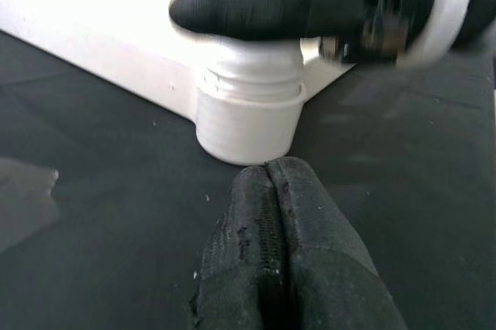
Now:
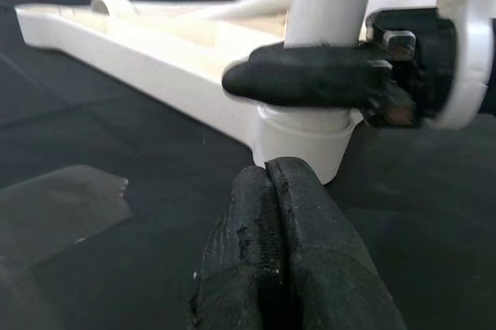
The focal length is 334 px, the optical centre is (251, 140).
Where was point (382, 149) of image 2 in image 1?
[349, 117]
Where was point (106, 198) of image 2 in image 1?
[30, 198]
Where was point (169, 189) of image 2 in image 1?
[110, 180]
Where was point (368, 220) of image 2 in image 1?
[338, 196]
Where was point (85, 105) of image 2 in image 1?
[8, 87]
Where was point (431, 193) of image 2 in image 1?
[402, 162]
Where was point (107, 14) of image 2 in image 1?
out of view
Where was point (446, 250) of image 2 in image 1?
[420, 222]
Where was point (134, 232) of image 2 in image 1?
[64, 237]
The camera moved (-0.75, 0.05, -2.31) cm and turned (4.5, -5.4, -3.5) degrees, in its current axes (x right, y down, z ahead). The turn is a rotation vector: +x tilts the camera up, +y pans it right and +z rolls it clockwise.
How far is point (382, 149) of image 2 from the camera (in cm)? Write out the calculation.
Same point in image 1: (349, 117)
Lens distortion: small
Without the rotation = (349, 117) rotated by (-4.5, 5.4, 3.5) degrees = (385, 150)
Parallax in x = 385 − 382 = 3 px, too small to triangulate
Depth ≈ 25.8 cm
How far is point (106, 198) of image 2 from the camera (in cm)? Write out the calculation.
Same point in image 1: (30, 198)
Lens distortion: small
Without the rotation = (30, 198) rotated by (-4.5, 5.4, 3.5) degrees = (66, 209)
Parallax in x = 66 − 106 = -40 px
Pixels from centre = 66 − 251 = -185 px
Depth = (focal length × move right − pixels from centre × move ahead) ÷ parallax = (334 × (-0.75) − (-185) × (-2.31)) ÷ (-40) = (-250.5 − 427.35) ÷ (-40) = -677.85 ÷ (-40) = 16.9 cm
